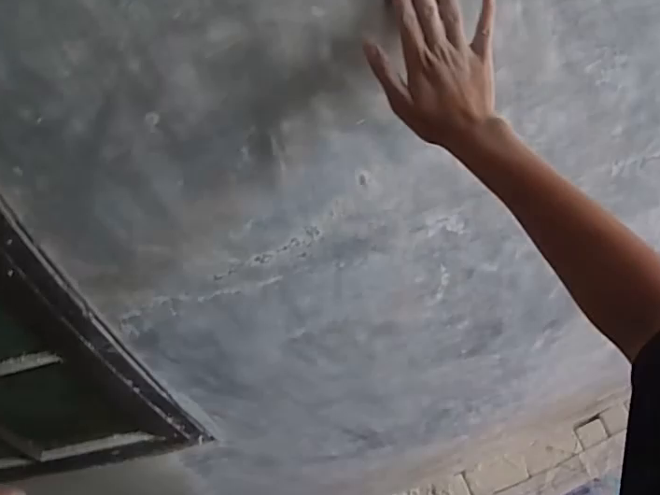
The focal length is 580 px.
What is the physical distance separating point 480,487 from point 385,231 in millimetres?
1431

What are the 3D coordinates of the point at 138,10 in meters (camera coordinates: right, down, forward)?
(-0.168, -0.193, 0.436)

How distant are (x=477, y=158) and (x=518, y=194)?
4.8 cm

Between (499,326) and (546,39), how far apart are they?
642mm

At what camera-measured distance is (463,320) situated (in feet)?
3.251

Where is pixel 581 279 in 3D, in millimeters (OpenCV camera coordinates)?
(201, 29, 432)

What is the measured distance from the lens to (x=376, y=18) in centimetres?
49.9

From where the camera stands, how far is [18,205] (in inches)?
22.40

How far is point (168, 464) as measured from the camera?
1212 mm

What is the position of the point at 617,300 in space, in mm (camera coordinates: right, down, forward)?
(222, 45, 407)

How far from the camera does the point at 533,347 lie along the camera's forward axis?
1200mm

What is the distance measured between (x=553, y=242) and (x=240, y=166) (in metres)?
0.330

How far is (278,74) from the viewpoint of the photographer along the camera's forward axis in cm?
52.3

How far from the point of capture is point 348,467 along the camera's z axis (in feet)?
4.782

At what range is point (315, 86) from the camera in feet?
1.784

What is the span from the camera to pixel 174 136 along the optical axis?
1.816 feet

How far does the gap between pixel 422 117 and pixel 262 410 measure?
0.755 meters
